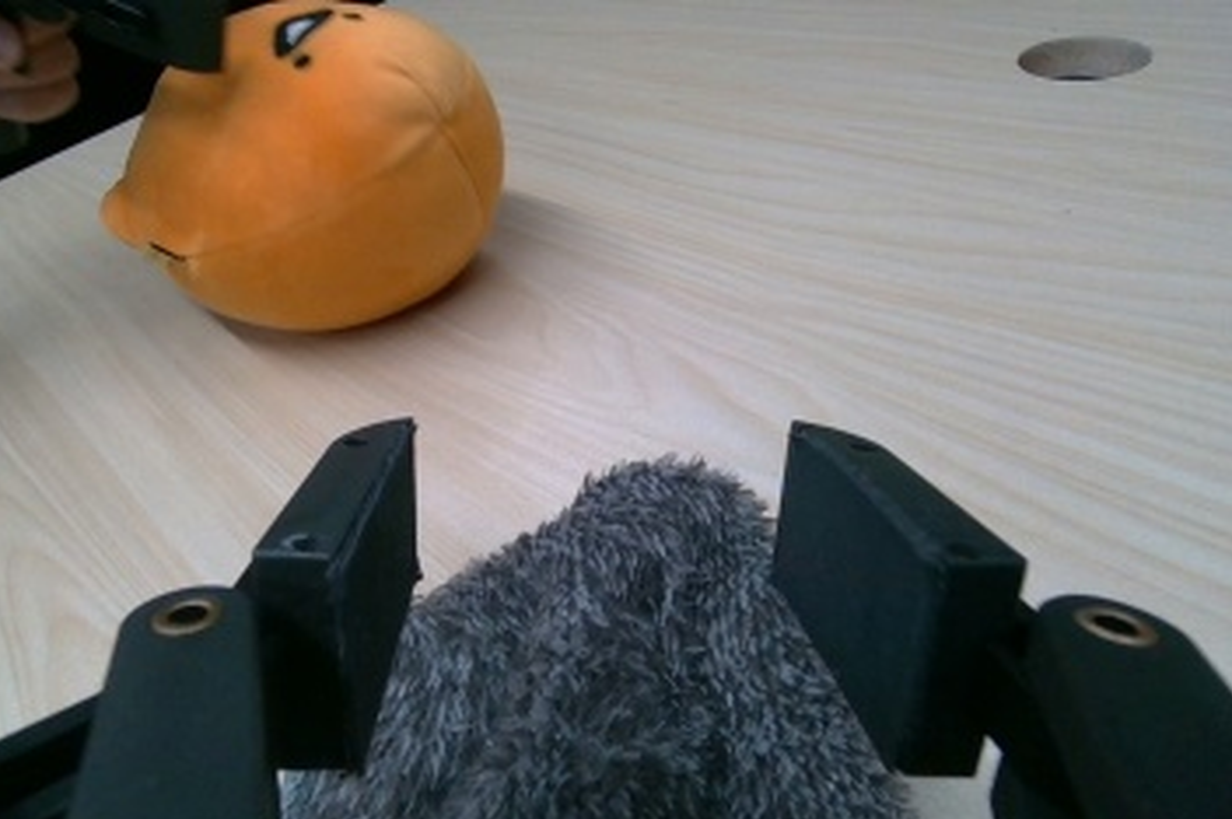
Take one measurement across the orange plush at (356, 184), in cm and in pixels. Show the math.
True size: about 12.2 cm
Edges: (154, 92), (482, 241)
Apparent size = sqrt((482 - 154)^2 + (241 - 92)^2) = 360 px
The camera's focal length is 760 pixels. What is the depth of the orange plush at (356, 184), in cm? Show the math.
Depth = focal length * true size / apparent size = 760 * 12.2 / 360 = 25.8 cm
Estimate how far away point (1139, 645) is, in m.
0.063
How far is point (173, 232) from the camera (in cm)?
25.8
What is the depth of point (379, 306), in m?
0.273
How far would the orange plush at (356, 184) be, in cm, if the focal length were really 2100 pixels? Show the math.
Depth = focal length * true size / apparent size = 2100 * 12.2 / 360 = 71.2 cm
